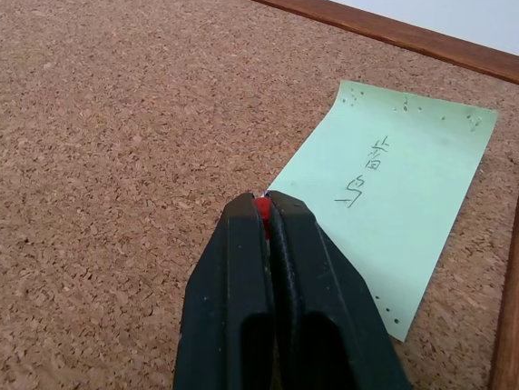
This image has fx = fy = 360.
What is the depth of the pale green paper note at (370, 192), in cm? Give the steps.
True size ~ 5.4 cm
Endpoints: (291, 159), (451, 227)
Size in the image = sqrt((451 - 291)**2 + (227 - 159)**2) = 174 px
Depth = focal length * true size / size in the image = 360 * 5.4 / 174 = 11.2 cm
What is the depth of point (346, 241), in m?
0.106
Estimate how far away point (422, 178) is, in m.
0.120
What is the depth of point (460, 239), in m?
0.108
